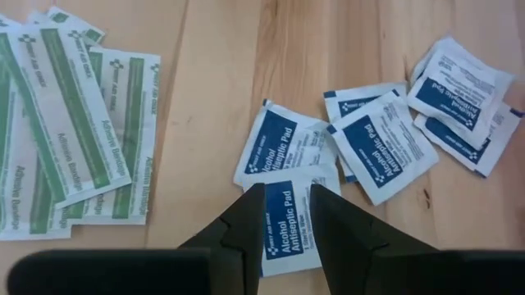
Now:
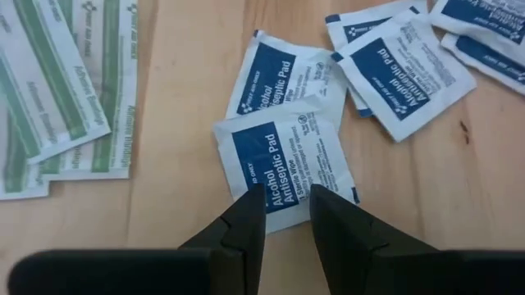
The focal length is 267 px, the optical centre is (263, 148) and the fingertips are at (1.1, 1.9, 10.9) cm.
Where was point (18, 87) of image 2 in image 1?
[49, 137]
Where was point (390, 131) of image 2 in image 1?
[370, 196]
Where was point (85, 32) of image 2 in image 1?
[112, 87]
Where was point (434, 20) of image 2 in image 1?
[410, 101]
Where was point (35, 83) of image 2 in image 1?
[65, 134]
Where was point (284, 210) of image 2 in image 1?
[290, 256]
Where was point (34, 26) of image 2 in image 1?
[67, 82]
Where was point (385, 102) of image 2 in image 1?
[367, 172]
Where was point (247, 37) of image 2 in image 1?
[255, 101]
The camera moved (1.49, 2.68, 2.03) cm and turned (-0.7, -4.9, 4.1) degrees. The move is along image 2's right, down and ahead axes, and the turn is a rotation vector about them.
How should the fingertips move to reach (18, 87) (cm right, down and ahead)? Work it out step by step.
In image 1: (49, 137)
Lens distortion: small
With the camera's turn undone = (49, 137) rotated by (0.7, 4.9, -4.1) degrees = (84, 148)
Shift in x = 84 - 18 = 66 px
Pixels from centre = 84 - 263 = -179 px
Depth = (focal length × move right - pixels from centre × move ahead) / shift = (267 × 1.49 - (-179) × 2.03) / 66 = (397.83 - (-363.37)) / 66 = 761.2 / 66 = 11.5 cm
Right of the camera ≈ -10.7 cm
Down from the camera ≈ -2.7 cm
Offset = (right, down, depth) - fingertips = (-10.7, -2.7, 11.5) - (1.1, 1.9, 10.9) = (-11.8, -4.6, 0.6) cm
If I closed now, would that point be between the fingertips? no
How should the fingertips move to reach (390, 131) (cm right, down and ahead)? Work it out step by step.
In image 1: (370, 196)
Lens distortion: small
With the camera's turn undone = (370, 196) rotated by (0.7, 4.9, -4.1) degrees = (400, 186)
Shift in y = 186 - 131 = 55 px
Pixels from centre = 186 - 148 = 38 px
Depth = (focal length × move down - pixels from centre × move ahead) / shift = (267 × 2.68 - 38 × 2.03) / 55 = (715.56 - 77.14) / 55 = 638.42 / 55 = 11.6 cm
Right of the camera = (x - centre x) × depth / focal length = (390 - 263) × 11.6 / 267 = 5.5 cm
Down from the camera = (y - centre y) × depth / focal length = (131 - 148) × 11.6 / 267 = -0.7 cm
Offset = (right, down, depth) - fingertips = (5.5, -0.7, 11.6) - (1.1, 1.9, 10.9) = (4.4, -2.6, 0.7) cm
If I closed now, would that point be between the fingertips? no
